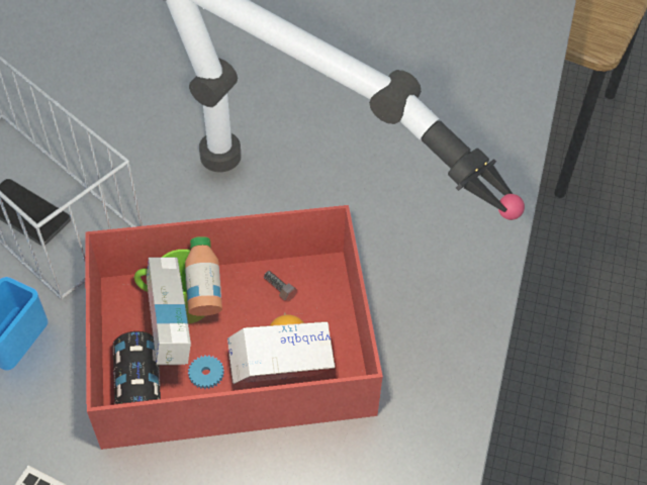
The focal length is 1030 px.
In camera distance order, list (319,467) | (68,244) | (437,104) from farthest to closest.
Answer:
1. (437,104)
2. (68,244)
3. (319,467)

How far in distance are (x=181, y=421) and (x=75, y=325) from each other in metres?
0.27

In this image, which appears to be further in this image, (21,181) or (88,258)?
(21,181)

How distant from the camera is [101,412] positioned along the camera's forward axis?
137.4 centimetres

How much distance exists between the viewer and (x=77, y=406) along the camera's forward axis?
1502 millimetres

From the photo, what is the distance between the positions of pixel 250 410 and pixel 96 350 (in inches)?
9.72

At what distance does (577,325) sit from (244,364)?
1.13 meters

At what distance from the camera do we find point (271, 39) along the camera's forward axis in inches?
58.47

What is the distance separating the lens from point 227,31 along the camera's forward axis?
6.466 feet

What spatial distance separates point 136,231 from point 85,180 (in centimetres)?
22.4

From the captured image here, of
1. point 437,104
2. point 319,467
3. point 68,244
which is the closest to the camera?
point 319,467

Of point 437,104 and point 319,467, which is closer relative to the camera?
point 319,467

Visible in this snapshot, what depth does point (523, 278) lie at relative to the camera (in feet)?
7.84

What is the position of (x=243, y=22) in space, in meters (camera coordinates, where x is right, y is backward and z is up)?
(-0.116, -1.483, 0.318)

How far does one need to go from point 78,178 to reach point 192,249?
34.8 centimetres

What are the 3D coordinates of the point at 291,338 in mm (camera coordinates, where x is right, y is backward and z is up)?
(-44, -1432, -135)

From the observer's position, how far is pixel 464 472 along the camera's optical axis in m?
1.45

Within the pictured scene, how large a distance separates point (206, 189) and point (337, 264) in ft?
0.88

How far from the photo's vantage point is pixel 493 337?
1582mm

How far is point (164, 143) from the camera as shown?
1.80 metres

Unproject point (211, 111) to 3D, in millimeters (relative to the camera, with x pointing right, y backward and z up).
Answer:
(-181, -1661, 212)

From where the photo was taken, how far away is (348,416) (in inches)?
58.64

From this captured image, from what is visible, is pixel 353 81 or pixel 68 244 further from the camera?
pixel 68 244
